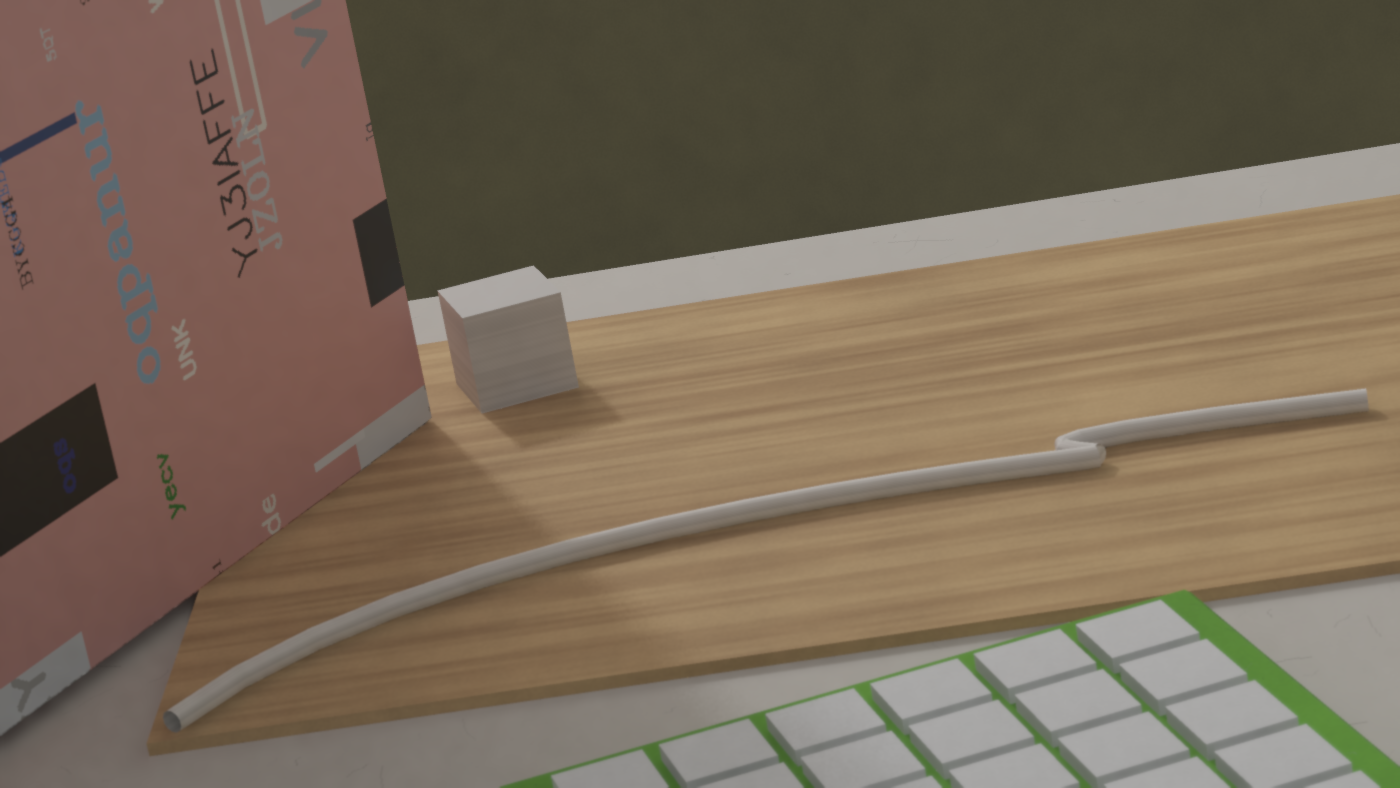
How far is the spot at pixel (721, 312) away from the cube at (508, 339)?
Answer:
0.2 feet
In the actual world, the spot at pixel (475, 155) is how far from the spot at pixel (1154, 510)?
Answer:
1.9 feet
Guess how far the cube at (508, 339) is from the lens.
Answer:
2.7 feet
